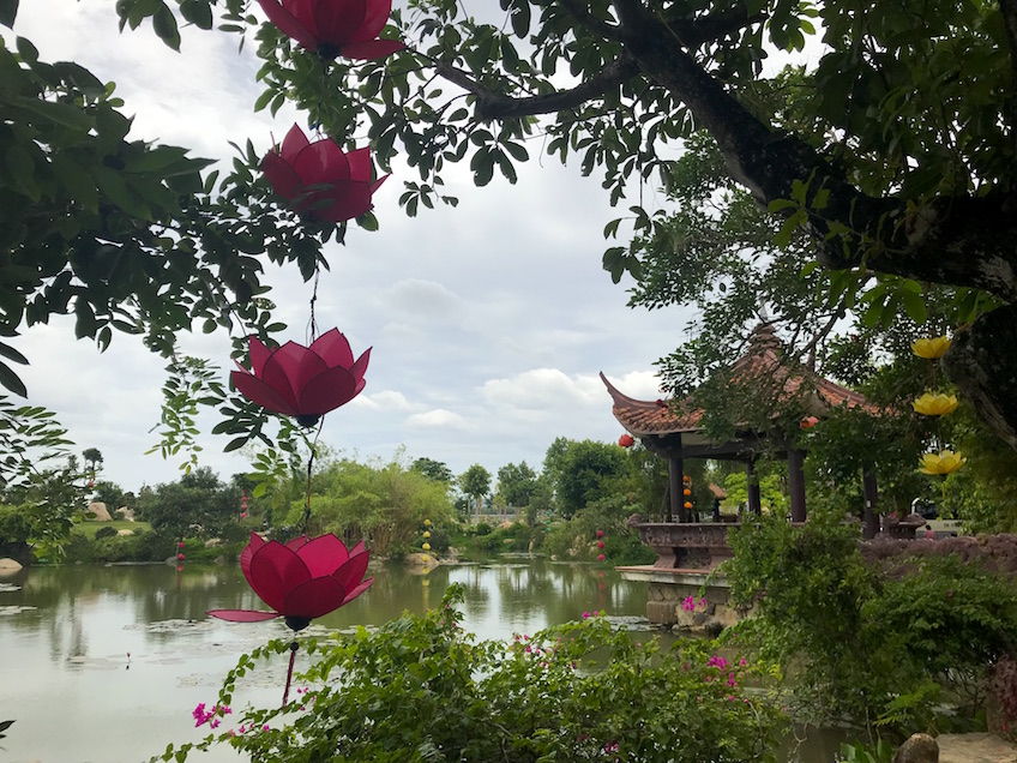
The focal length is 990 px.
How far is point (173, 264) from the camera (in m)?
2.71
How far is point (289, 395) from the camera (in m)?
2.48
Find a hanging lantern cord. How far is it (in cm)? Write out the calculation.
Pixel: (308, 490)
Edges: (305, 534), (319, 427)
Size in pixels = √((319 − 305)² + (534 − 427)²) = 108 px
True size ≈ 28.0 cm
Distance = focal length × true size / size in pixels = 990 × 28.0 / 108 = 256.7 cm
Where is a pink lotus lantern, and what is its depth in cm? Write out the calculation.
Pixel: (302, 377)
Edges: (233, 383), (366, 370)
Size in pixels = √((366 − 233)² + (383 − 370)²) = 134 px
True size ≈ 33.4 cm
Distance = focal length × true size / size in pixels = 990 × 33.4 / 134 = 246.8 cm
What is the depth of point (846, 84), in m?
3.41
